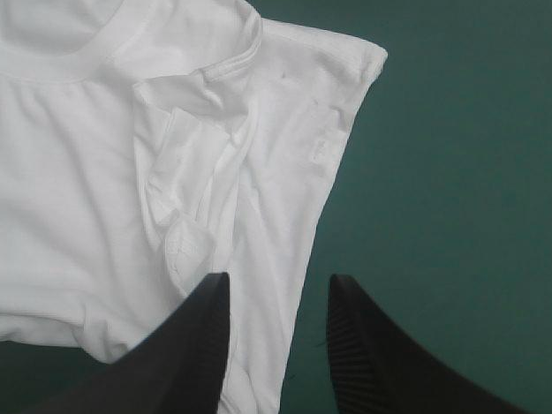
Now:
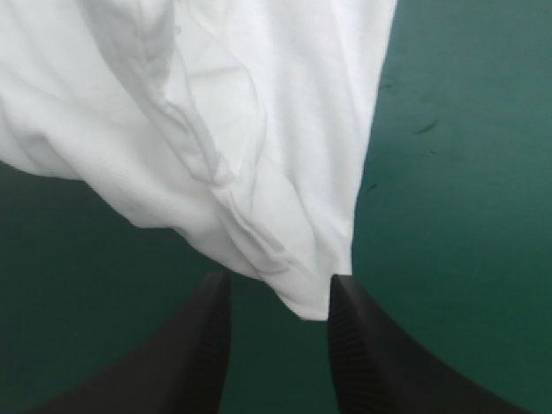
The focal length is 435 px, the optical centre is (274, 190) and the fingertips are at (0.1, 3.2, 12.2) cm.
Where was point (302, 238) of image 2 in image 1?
[250, 406]
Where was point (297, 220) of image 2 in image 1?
[248, 395]
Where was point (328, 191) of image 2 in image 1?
[267, 379]
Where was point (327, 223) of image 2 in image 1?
[264, 399]
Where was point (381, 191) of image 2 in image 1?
[297, 379]
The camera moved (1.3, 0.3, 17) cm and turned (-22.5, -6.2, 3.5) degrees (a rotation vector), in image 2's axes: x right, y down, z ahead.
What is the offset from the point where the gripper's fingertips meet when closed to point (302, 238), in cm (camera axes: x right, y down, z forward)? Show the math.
Match in image 1: (250, 406)
Lens distortion: small, but the point shifts too little to triangulate reliably
Depth by eye ≈ 16.0 cm
Right of the camera = (x - centre x) × depth / focal length = (302 - 274) × 16.0 / 435 = 1.0 cm
Down from the camera = (y - centre y) × depth / focal length = (238 - 190) × 16.0 / 435 = 1.8 cm
From the fingertips = (right, down, depth) - fingertips = (1.0, 1.8, 16.0) - (0.1, 3.2, 12.2) = (0.9, -1.4, 3.8) cm
Is that point where the fingertips would close? no
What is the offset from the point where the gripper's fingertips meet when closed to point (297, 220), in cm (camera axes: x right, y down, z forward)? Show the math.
Match in image 1: (248, 395)
Lens distortion: small, but the point shifts too little to triangulate reliably
Depth by eye ≈ 16.1 cm
Right of the camera = (x - centre x) × depth / focal length = (297 - 274) × 16.1 / 435 = 0.9 cm
Down from the camera = (y - centre y) × depth / focal length = (220 - 190) × 16.1 / 435 = 1.1 cm
From the fingertips = (right, down, depth) - fingertips = (0.9, 1.1, 16.1) - (0.1, 3.2, 12.2) = (0.8, -2.1, 3.9) cm
Is that point where the fingertips would close? no
